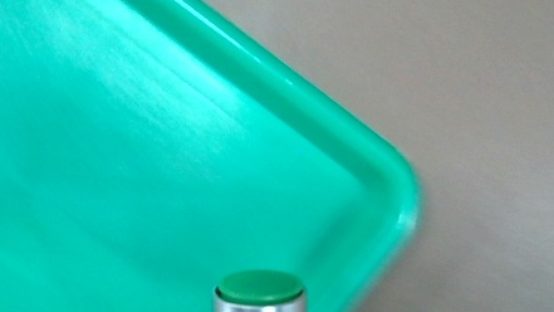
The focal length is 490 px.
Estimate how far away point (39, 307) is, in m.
0.265
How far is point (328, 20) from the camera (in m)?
0.228
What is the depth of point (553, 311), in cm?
25.1
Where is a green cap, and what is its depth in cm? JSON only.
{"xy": [251, 287], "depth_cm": 13.5}
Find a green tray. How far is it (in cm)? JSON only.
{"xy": [101, 151], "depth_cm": 24.6}
